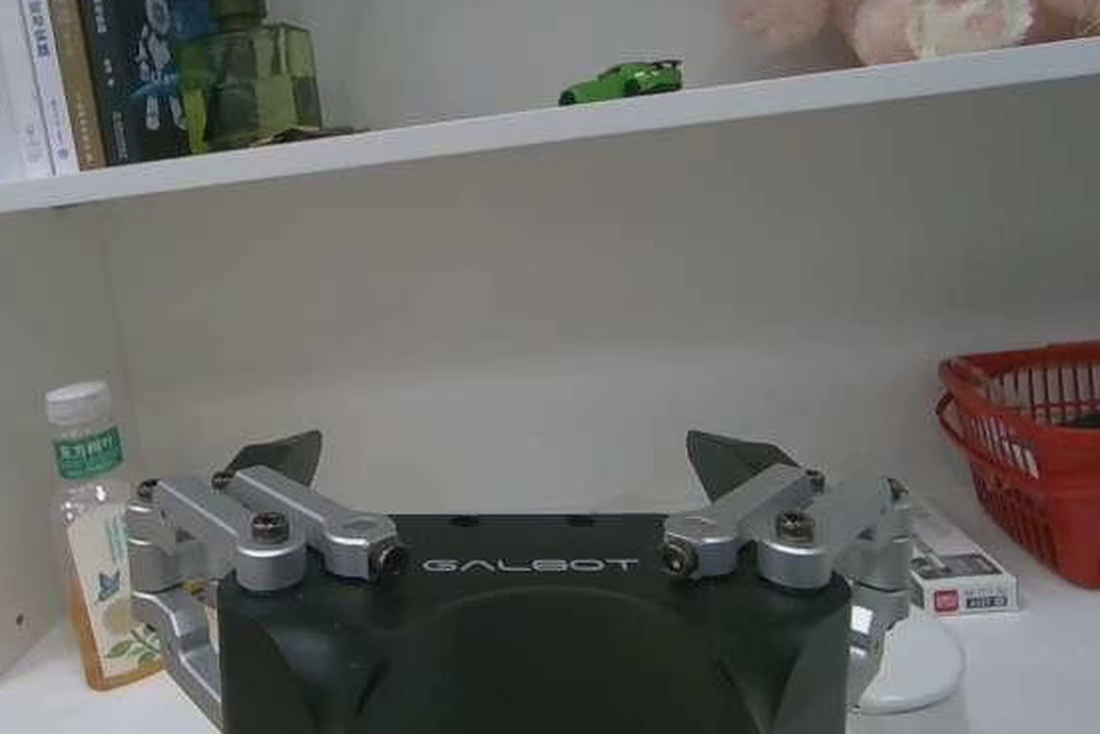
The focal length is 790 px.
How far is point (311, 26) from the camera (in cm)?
67.4
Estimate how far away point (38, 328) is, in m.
0.637
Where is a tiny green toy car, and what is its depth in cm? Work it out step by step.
Location: (622, 80)
Opposite edges: (566, 88), (681, 73)
Span in the image = sqrt((681 - 566)^2 + (88 - 73)^2) = 116 px
Physical span: about 7.3 cm
Distance = focal length * physical span / span in the image = 790 * 7.3 / 116 = 49.7 cm
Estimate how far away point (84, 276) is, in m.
0.701
